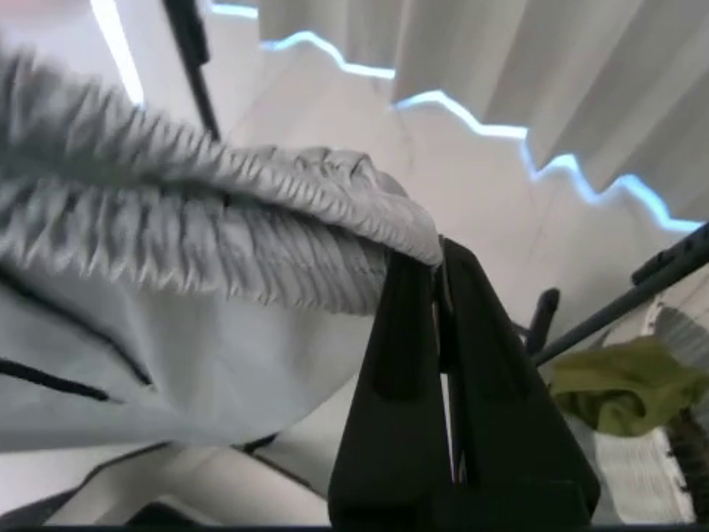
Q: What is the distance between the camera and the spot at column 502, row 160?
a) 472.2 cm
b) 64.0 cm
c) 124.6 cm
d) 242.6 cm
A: c
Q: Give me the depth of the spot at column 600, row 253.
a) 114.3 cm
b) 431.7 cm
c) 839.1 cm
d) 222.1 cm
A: a
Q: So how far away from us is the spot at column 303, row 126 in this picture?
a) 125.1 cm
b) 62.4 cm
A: a
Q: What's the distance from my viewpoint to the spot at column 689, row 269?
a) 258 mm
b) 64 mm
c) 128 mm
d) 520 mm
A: d
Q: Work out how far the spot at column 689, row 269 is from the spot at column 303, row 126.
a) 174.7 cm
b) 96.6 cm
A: b
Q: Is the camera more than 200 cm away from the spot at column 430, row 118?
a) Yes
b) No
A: b
